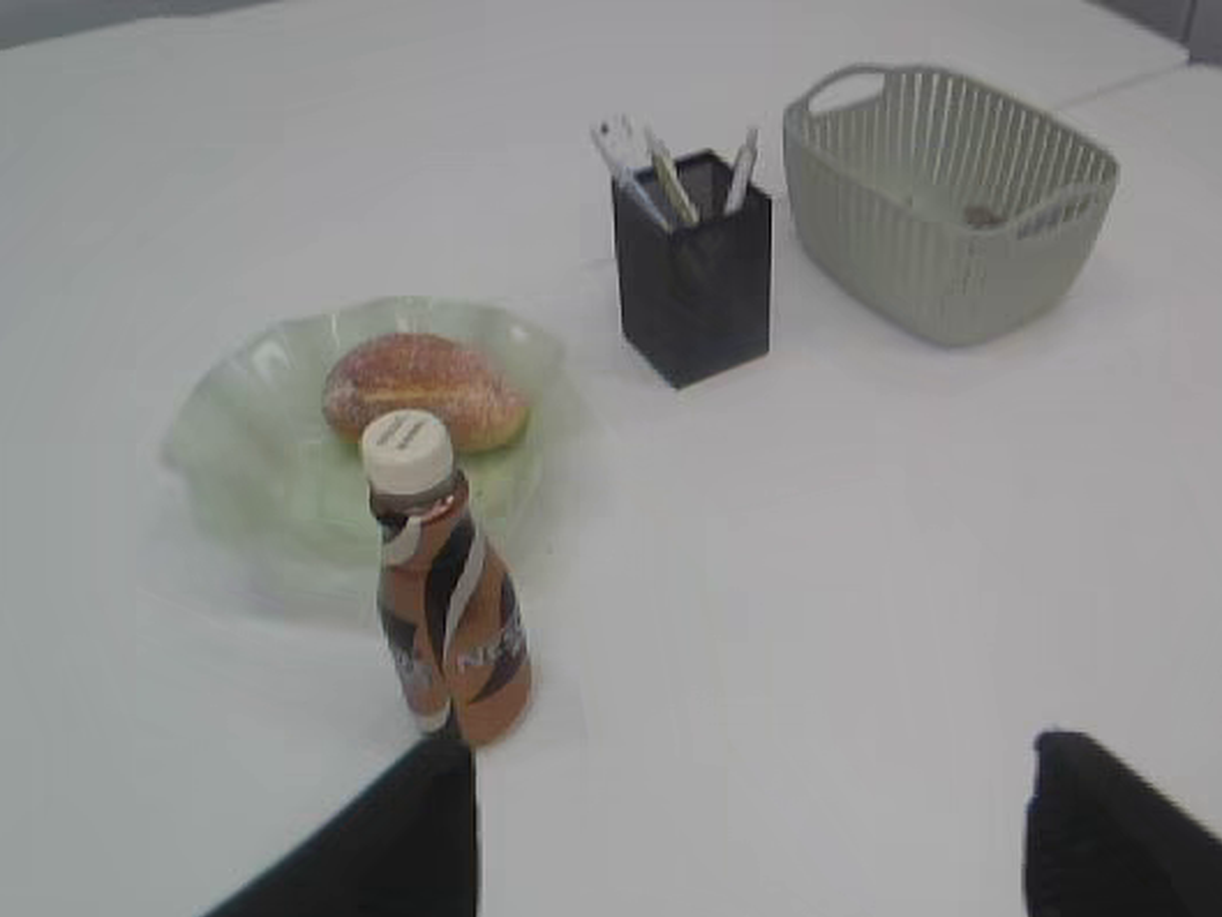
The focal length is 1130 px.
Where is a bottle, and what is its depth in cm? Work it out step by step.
Pixel: (451, 606)
Edge pixels: (377, 597), (502, 561)
Span in pixels = √((502 − 377)² + (597 − 561)²) = 130 px
True span ≈ 5.1 cm
Distance = focal length × true span / span in pixels = 1130 × 5.1 / 130 = 44.3 cm
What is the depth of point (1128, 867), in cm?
9.2
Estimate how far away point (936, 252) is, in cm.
67.8
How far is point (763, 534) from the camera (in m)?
0.616
